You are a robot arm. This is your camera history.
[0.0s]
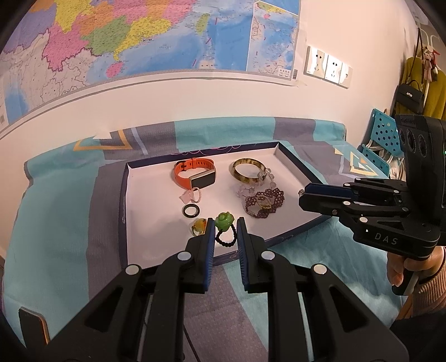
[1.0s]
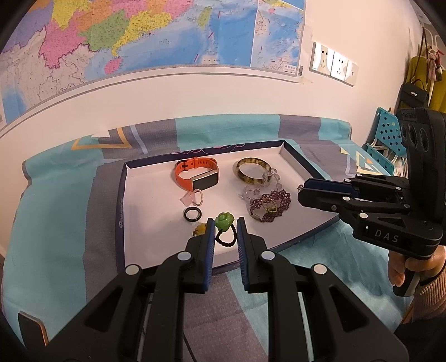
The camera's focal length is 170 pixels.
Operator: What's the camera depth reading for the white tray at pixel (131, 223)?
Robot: 7.5 inches.
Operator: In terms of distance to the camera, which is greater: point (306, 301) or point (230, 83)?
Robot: Point (230, 83).
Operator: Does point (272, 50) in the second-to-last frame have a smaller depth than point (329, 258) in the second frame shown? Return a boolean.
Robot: False
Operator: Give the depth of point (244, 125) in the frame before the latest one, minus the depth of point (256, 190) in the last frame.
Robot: 6.0 inches.
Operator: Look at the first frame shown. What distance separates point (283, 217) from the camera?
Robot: 9.1 inches.
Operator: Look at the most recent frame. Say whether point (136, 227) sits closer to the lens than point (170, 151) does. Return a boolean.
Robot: True
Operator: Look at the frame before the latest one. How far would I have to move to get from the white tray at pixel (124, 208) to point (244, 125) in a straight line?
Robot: 12.5 inches.
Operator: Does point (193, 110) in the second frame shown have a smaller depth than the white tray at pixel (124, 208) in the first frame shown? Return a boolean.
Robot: False
